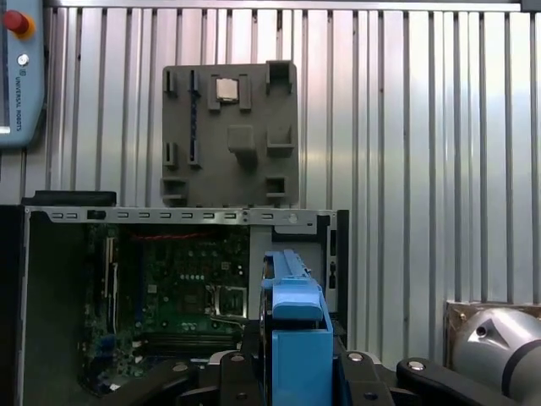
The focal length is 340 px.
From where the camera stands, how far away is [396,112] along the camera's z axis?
523 mm

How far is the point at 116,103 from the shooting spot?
525 mm

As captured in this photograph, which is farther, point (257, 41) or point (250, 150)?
point (257, 41)

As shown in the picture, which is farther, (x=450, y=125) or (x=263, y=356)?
(x=450, y=125)

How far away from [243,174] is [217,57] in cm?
19.3

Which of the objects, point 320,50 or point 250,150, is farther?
point 320,50

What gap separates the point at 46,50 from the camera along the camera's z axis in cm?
52.4

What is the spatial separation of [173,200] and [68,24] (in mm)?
340

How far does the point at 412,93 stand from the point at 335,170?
17.4 centimetres

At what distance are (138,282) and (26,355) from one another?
0.515 feet

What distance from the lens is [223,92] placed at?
0.51 m

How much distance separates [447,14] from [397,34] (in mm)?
86

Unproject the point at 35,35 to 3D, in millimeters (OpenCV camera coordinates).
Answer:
(-345, -253, 491)

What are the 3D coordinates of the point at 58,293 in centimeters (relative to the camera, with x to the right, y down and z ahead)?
(-26.5, 11.0, 42.0)

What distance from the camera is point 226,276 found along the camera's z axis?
1.610 feet

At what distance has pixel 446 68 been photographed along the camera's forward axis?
0.53m

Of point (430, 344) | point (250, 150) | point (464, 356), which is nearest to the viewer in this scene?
point (250, 150)

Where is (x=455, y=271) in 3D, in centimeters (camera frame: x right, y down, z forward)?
(28.7, 9.9, 51.2)

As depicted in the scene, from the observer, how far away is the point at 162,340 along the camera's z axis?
1.590 ft

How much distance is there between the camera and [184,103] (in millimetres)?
514

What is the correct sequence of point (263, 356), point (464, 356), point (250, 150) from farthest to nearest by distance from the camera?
point (464, 356) → point (250, 150) → point (263, 356)

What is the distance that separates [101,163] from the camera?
20.53 inches

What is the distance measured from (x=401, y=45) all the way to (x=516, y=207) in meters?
0.31
